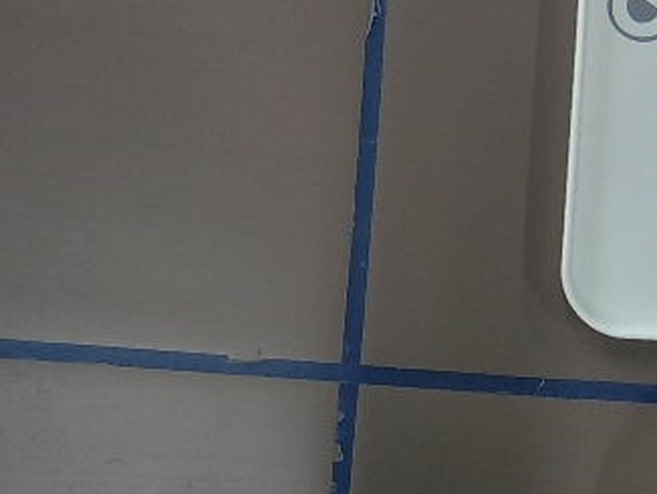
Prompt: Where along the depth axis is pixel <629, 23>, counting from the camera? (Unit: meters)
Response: 0.489 meters.

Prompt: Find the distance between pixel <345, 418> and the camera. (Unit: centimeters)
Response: 48.0 centimeters.

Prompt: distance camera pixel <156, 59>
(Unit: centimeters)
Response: 48.5 centimeters.

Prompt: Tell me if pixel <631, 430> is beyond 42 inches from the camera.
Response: No.

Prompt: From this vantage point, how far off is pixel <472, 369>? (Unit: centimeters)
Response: 48.2 centimeters.

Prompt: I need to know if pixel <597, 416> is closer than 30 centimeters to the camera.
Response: No.

